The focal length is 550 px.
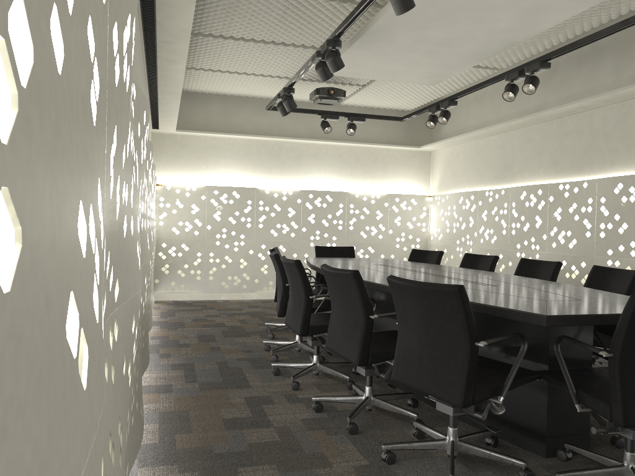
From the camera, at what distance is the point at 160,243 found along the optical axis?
21.4 feet

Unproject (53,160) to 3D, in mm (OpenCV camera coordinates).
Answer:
(-176, -51, 367)

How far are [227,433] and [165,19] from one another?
2116 mm

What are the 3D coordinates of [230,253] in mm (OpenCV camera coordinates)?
(-1071, 187, 6757)

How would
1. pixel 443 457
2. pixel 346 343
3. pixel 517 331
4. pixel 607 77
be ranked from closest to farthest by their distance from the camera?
pixel 443 457, pixel 517 331, pixel 346 343, pixel 607 77

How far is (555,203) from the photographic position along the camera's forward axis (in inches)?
200

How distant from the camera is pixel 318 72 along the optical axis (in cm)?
349

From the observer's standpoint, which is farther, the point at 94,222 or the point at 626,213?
the point at 626,213

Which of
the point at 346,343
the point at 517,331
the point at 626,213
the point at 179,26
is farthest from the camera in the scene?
the point at 626,213

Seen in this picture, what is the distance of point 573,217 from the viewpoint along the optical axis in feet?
15.9

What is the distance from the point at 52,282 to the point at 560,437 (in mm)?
2458

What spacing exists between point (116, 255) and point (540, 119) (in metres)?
4.97

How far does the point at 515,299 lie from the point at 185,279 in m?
4.89

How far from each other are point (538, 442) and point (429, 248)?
5185 millimetres

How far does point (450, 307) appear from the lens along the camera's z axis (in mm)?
2001

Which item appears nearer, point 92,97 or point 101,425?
point 101,425

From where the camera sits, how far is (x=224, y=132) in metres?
6.59

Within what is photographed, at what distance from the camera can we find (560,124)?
5138 millimetres

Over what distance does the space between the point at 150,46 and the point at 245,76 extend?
2.46 meters

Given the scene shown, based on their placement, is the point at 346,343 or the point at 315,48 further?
the point at 315,48

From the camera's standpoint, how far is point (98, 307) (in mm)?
574

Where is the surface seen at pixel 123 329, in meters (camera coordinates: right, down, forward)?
(-0.46, 0.22, 1.30)

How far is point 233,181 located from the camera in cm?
687
